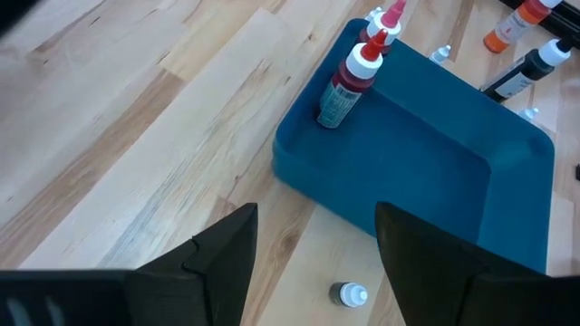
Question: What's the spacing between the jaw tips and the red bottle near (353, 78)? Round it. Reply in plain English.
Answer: That's about 17 centimetres.

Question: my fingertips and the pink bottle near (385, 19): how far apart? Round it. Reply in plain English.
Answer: About 22 centimetres from the pink bottle near (385, 19).

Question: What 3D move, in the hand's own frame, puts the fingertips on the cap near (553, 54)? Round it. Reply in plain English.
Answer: The fingertips will meet the cap near (553, 54) after a gripper-frame move of 29 centimetres to the right, 6 centimetres up and 26 centimetres forward.

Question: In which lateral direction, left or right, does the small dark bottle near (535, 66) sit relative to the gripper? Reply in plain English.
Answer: Right!

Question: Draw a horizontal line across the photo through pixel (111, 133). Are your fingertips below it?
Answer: Yes.

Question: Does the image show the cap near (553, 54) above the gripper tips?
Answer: Yes.

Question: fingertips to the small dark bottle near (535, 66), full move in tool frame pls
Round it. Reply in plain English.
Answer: Move the gripper 28 centimetres to the right, 5 centimetres up and 27 centimetres forward.

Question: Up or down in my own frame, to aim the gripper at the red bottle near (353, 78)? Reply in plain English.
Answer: In the gripper frame, the vertical direction toward the red bottle near (353, 78) is up.

